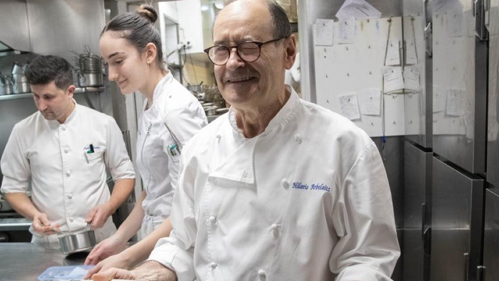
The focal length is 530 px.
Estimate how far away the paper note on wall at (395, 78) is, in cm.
373.8
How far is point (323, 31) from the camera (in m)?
3.797
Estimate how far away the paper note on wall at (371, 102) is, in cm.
380.7
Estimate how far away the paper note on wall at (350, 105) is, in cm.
383.2
